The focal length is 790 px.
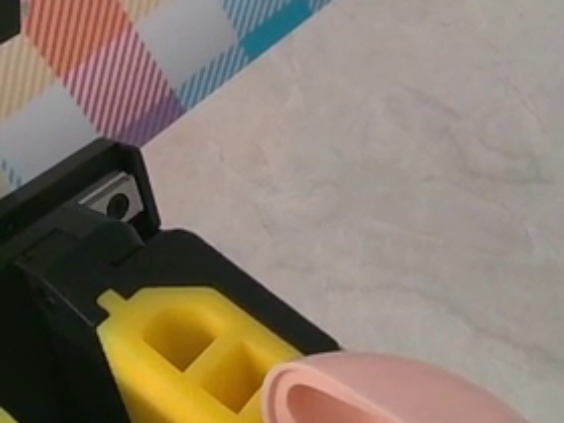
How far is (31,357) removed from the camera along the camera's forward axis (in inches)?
5.48

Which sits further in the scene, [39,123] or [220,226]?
[39,123]

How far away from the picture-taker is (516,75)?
2.052ft

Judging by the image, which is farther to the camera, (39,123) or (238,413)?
(39,123)

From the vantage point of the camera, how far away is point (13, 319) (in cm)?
13.3

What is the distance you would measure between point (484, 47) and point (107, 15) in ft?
1.109

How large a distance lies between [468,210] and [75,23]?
392 millimetres

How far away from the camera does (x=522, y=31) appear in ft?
2.151

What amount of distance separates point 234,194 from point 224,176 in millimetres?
27

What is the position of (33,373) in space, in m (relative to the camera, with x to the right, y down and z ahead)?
(-0.045, 0.029, 0.141)

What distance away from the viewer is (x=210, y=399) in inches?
4.54

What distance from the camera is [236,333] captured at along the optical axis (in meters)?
0.122

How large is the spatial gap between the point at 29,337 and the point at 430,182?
47.5 cm

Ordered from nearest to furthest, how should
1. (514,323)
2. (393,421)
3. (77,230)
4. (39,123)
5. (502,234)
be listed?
1. (393,421)
2. (77,230)
3. (514,323)
4. (502,234)
5. (39,123)

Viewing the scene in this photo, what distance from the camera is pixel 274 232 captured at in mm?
610

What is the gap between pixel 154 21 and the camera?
75.5 cm

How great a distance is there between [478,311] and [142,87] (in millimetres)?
428

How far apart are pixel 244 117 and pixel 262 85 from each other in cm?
4.3

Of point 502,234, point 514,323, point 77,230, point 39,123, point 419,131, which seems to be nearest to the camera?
point 77,230

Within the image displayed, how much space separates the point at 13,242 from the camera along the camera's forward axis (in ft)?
0.442

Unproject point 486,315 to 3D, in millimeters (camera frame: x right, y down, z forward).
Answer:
(127, 65, 499)

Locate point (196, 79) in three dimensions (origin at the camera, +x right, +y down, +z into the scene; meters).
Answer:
(-0.089, -0.136, 0.815)
